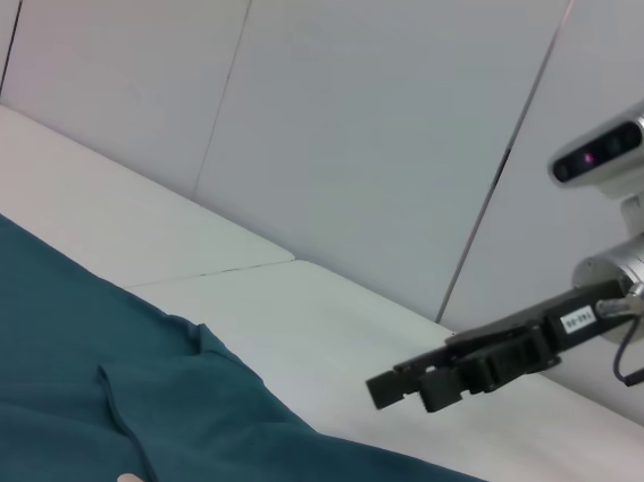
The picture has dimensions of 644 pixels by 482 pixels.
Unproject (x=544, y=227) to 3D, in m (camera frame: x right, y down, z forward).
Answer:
(0.241, -0.015, 0.762)

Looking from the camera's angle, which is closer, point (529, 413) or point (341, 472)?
point (341, 472)

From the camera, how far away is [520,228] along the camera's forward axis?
773 mm

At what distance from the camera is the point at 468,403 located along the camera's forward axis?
2.009 ft

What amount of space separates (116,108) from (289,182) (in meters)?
0.300

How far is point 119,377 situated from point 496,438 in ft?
1.022

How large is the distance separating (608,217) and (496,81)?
18.8cm

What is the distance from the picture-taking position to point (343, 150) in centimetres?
85.5

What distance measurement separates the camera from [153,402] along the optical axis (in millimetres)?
407

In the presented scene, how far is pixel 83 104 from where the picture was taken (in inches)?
40.25

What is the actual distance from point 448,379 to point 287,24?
24.13 inches

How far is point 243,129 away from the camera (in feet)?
3.003

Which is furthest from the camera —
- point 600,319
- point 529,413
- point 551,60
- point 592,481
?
point 551,60

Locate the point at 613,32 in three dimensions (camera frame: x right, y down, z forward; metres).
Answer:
(0.296, -0.212, 0.721)

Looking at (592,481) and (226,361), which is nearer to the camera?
(226,361)

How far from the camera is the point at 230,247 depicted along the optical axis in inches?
31.46

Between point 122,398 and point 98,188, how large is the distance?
493 millimetres

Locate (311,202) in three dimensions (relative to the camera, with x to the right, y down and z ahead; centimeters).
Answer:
(-1.3, -4.9, 87.7)

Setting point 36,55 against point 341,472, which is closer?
point 341,472

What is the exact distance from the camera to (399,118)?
82.3 cm

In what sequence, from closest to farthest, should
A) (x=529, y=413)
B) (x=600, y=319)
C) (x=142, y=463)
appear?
(x=142, y=463), (x=600, y=319), (x=529, y=413)

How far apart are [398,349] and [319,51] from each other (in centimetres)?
39.6

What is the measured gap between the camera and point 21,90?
1.061 meters
